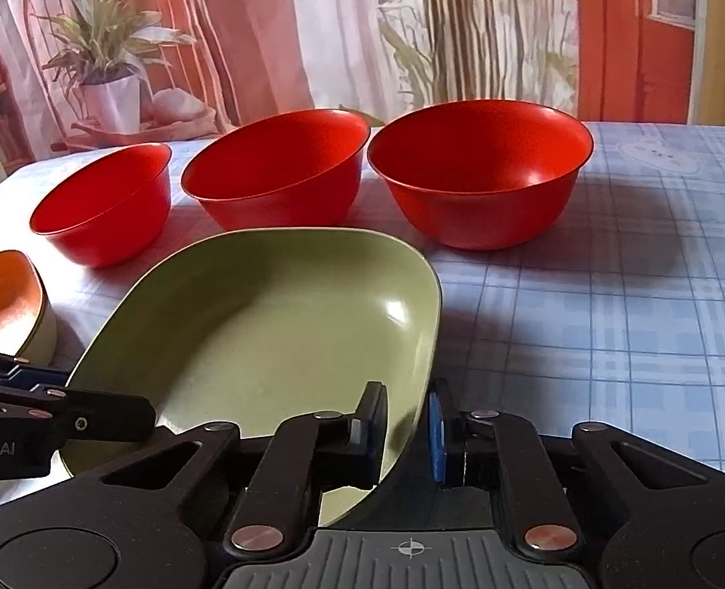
Question: How far off is pixel (488, 137) from the square green plate @ (269, 316)? Tell me briefly.
Answer: About 7.1 inches apart.

Question: Depth reading at the square green plate @ (269, 316)? Tell me briefly.
Answer: Roughly 8.6 inches from the viewpoint.

Question: How much is the distance from pixel (270, 295) to pixel (127, 414)? Tell me briefly.
Answer: About 3.4 inches apart.

